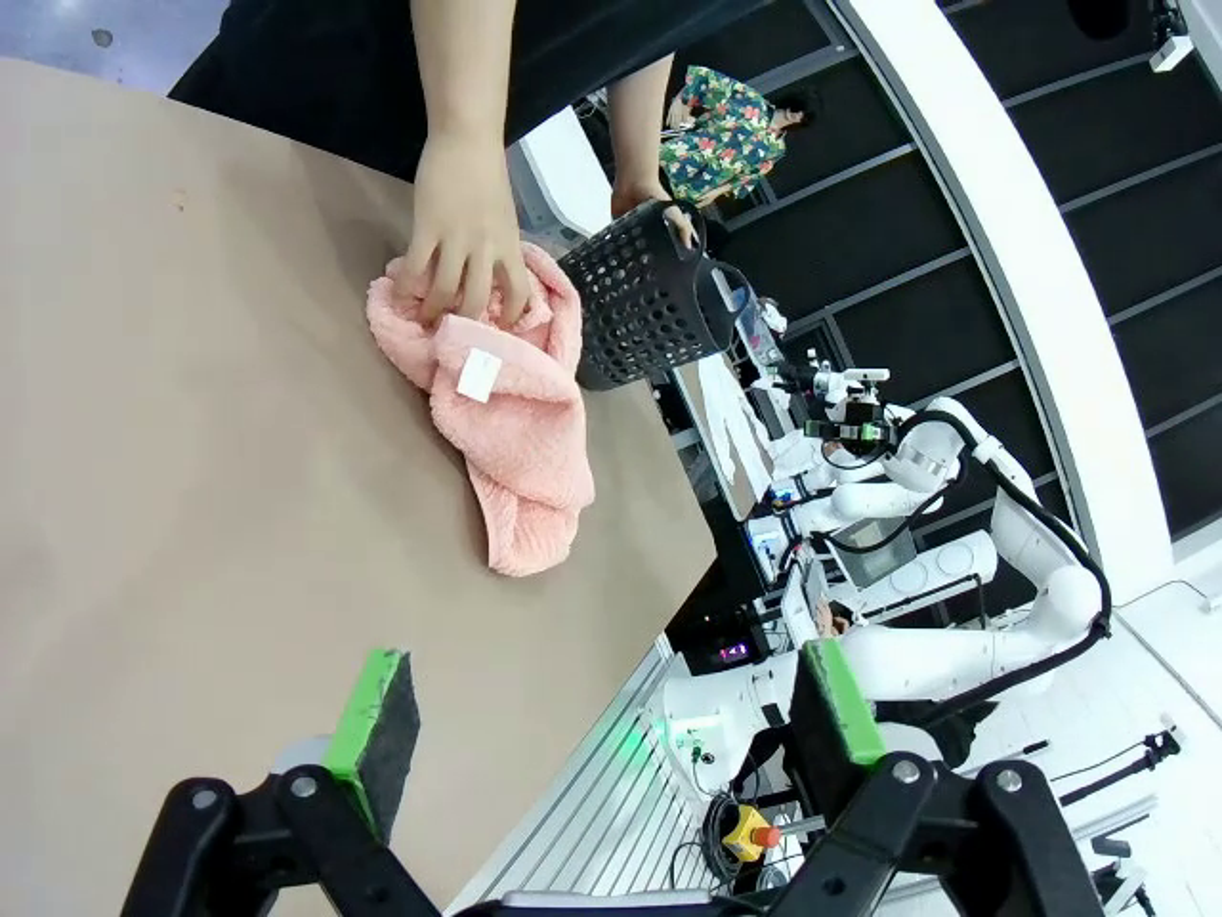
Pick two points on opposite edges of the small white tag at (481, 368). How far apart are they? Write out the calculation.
Real size ≈ 3.8 cm
Opposite edges: (470, 398), (487, 353)
Apparent size = √((487 − 470)² + (398 − 353)²) = 48 px
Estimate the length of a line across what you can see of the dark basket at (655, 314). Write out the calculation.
Real size ≈ 21.0 cm
Opposite edges: (624, 217), (674, 367)
Apparent size = √((674 − 624)² + (367 − 217)²) = 158 px
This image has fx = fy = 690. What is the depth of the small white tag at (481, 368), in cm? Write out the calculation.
Distance from the camera = focal length × real size / apparent size = 690 × 3.8 / 48 = 54.6 cm
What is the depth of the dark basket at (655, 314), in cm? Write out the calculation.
Distance from the camera = focal length × real size / apparent size = 690 × 21.0 / 158 = 91.7 cm
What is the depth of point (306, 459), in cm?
42.5
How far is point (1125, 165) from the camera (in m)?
3.53
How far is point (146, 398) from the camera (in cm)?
32.0
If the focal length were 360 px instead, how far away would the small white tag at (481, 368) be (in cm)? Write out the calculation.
Distance from the camera = focal length × real size / apparent size = 360 × 3.8 / 48 = 28.5 cm
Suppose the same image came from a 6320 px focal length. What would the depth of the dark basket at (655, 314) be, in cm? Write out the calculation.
Distance from the camera = focal length × real size / apparent size = 6320 × 21.0 / 158 = 840.0 cm
